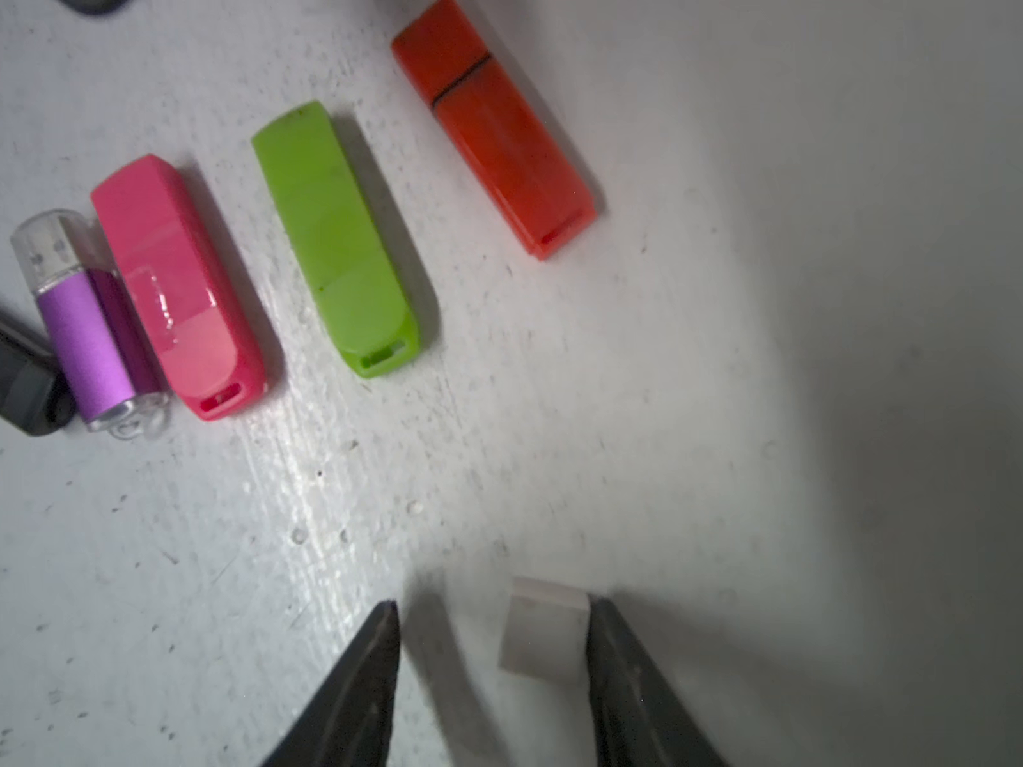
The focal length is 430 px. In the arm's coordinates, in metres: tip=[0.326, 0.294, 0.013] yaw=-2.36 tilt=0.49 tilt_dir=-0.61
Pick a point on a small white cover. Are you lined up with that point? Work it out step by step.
Small white cover: pixel (545, 631)
Spot straight below the gripper: (494, 618)
Gap right in the image ~ 0.011 m
Gap up in the image ~ -0.001 m
Image right, in the arm's axes = (cos(yaw), sin(yaw)) = (cos(-2.36), sin(-2.36)) = (-0.710, -0.704)
Image up, in the arm's axes = (-sin(yaw), cos(yaw)) = (0.704, -0.710)
Move = gap right * image right + gap up * image up = 0.011 * (-0.710, -0.704) + (-0.001) * (0.704, -0.710) = (-0.009, -0.007) m
Target = tip + move = (0.326, 0.294) + (-0.009, -0.007) = (0.317, 0.287) m
Length of the move = sqrt((-0.009)**2 + (-0.007)**2) = 0.011 m
Lined up (within 0.02 m)? 0.011 < 0.02, so yes
